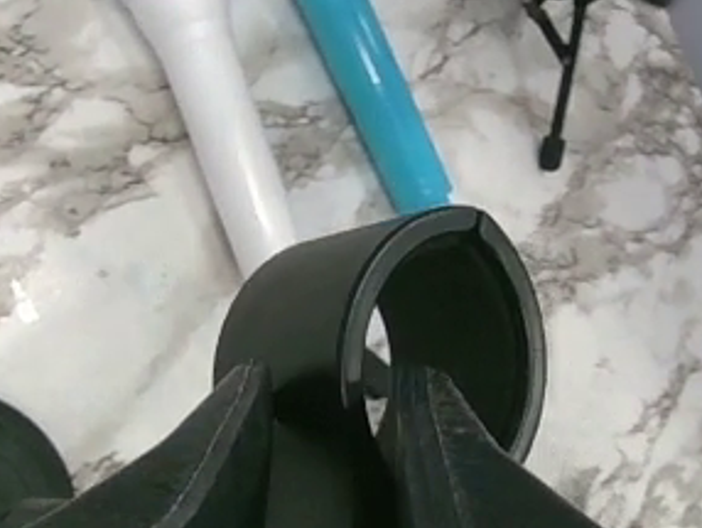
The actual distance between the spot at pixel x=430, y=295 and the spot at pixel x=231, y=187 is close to 26 centimeters.
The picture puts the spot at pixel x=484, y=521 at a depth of 9 centimeters.
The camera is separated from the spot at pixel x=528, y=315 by 18 centimeters.
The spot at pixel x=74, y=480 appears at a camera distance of 39 centimeters.
